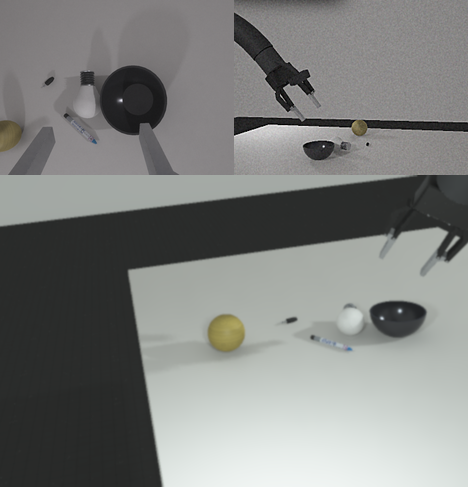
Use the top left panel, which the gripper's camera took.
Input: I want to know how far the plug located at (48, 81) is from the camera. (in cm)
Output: About 31.1 cm from the camera.
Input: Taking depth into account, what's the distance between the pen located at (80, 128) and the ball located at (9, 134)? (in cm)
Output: Around 15.8 cm.
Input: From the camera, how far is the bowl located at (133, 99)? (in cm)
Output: The camera is 24.3 cm from the bowl located at (133, 99).
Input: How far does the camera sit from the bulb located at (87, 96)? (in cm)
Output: Looks like 23.1 cm.
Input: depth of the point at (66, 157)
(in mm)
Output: Somewhere near 293 mm.
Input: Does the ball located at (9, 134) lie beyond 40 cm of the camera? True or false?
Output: false
